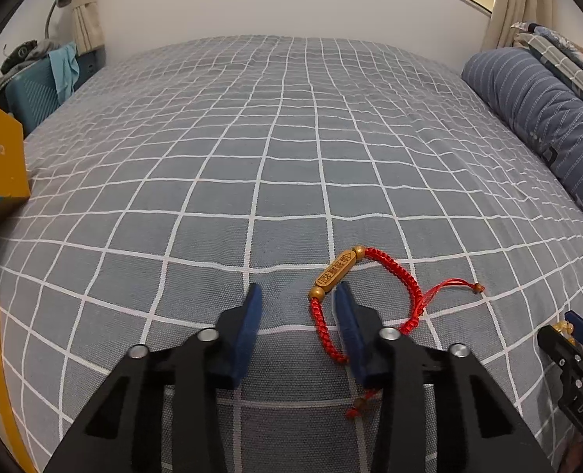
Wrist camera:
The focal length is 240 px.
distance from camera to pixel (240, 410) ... 77mm
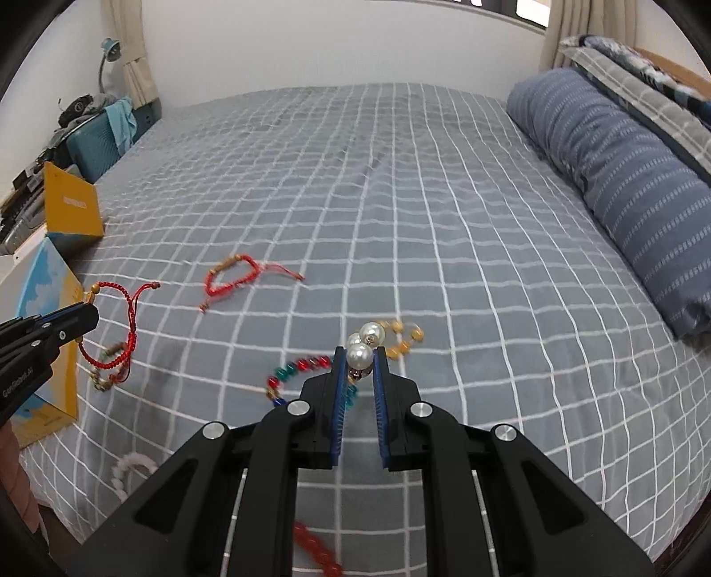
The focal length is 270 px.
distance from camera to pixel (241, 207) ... 388mm
